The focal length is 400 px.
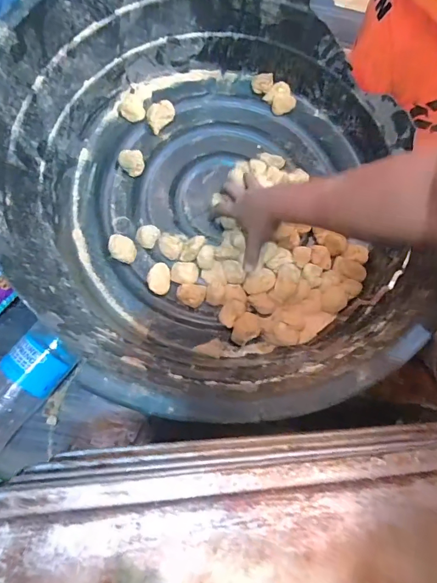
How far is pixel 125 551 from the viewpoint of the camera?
0.744ft

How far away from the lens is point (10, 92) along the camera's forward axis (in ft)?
1.56

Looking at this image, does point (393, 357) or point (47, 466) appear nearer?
point (47, 466)

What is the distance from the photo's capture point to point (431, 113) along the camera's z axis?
553 millimetres

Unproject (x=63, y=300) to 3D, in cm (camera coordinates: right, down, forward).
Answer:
(-18.9, 0.8, 49.2)

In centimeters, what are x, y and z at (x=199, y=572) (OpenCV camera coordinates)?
(-1.0, 14.8, 22.7)

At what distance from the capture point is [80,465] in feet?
0.87

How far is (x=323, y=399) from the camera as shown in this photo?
39.6 cm

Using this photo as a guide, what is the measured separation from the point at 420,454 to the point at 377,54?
1.763 feet

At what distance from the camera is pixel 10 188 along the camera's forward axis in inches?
19.08

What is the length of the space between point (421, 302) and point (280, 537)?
1.017ft

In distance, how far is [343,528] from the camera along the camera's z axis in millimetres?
236

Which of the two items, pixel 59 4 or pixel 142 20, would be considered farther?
pixel 142 20

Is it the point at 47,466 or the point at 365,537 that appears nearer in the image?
the point at 365,537

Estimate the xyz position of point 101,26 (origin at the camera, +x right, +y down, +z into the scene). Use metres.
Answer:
(-0.166, -0.377, 0.529)

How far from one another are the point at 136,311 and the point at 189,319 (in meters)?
0.08

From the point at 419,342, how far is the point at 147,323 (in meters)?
0.37

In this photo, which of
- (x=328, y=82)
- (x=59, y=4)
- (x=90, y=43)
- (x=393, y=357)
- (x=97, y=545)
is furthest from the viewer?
(x=328, y=82)

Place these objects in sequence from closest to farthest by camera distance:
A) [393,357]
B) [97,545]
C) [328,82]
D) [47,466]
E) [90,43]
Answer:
[97,545]
[47,466]
[393,357]
[90,43]
[328,82]

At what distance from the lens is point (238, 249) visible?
589 millimetres

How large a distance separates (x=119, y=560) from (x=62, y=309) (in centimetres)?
29.7

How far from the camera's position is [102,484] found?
0.770ft

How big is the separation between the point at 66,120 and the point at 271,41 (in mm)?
357
